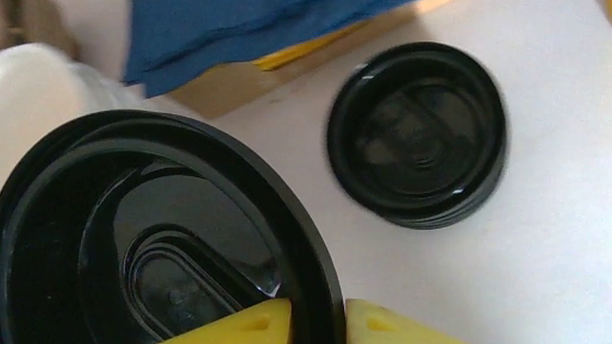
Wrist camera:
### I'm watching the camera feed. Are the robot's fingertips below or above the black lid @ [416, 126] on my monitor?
In the photo, the robot's fingertips are below the black lid @ [416, 126].

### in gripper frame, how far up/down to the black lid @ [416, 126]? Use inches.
Move the gripper 0.9 in down.

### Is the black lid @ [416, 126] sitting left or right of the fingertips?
Right, I think.

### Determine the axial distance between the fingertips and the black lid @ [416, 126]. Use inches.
Something like 6.1 in.

